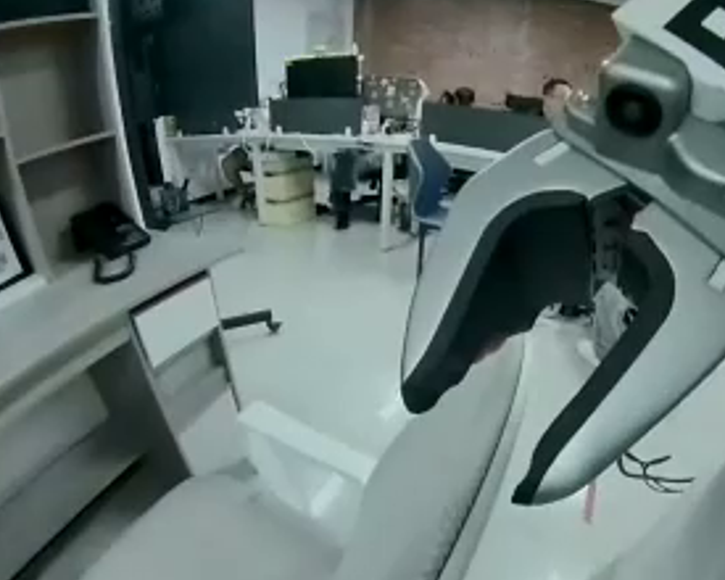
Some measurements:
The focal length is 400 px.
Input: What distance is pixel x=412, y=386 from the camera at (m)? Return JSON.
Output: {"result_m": 0.120}
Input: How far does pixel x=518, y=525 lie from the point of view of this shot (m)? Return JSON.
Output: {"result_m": 0.972}
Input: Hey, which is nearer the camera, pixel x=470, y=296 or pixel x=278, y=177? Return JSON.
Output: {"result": "pixel x=470, y=296"}
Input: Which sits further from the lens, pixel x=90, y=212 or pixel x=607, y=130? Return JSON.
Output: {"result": "pixel x=90, y=212"}
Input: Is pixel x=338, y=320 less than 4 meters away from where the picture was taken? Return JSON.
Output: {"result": true}
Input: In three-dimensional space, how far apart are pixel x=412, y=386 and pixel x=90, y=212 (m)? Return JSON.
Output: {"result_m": 1.145}
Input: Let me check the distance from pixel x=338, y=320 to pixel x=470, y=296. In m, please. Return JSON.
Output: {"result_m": 1.991}
